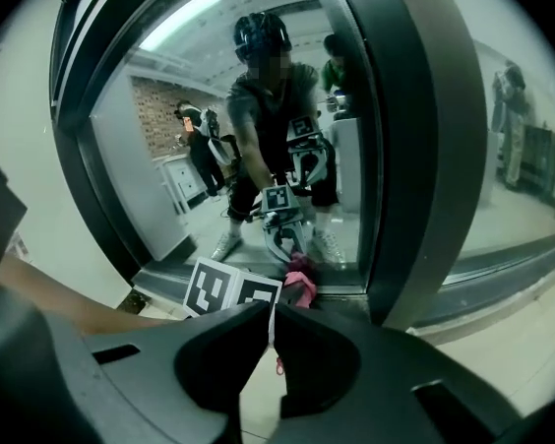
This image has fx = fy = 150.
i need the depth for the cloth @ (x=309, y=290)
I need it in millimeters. 280
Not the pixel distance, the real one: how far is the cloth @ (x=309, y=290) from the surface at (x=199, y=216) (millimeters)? 1560
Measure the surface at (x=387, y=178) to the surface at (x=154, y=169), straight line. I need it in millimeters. 977
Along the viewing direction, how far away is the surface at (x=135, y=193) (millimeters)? 543
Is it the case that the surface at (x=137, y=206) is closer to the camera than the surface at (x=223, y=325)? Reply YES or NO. NO
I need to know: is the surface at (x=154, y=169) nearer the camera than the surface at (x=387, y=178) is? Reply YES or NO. NO
